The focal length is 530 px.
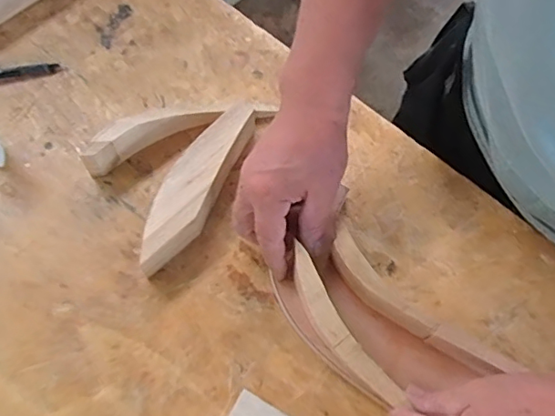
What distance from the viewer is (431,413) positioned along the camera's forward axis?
39.2 cm

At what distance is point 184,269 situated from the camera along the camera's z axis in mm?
495

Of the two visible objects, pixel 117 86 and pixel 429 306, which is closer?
pixel 429 306

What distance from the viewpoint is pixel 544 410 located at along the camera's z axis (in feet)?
1.137

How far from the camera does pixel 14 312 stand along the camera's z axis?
46.6 centimetres

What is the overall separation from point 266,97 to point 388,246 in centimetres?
20.3

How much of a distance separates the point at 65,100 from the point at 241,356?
325 millimetres

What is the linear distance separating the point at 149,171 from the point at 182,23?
0.651 feet

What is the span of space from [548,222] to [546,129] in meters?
0.182

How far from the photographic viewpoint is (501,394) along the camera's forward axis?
363mm

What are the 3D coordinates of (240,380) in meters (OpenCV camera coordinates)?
(-0.031, 0.145, 0.447)

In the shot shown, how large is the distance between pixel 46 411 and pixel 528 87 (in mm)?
422

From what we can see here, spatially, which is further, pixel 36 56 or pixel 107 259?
pixel 36 56

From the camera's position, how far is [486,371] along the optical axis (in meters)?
0.442

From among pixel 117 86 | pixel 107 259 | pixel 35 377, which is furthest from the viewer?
pixel 117 86

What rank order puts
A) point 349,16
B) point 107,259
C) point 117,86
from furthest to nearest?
point 117,86, point 107,259, point 349,16

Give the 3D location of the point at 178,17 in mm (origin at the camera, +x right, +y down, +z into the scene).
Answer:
(-115, -221, 619)

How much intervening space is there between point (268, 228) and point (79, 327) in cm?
19.1

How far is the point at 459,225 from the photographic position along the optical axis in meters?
0.518

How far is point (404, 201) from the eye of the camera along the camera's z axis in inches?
20.79

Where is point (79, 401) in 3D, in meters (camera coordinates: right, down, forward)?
(-0.163, 0.160, 0.440)

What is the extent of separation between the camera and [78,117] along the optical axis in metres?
0.551

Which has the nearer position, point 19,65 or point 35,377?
point 35,377
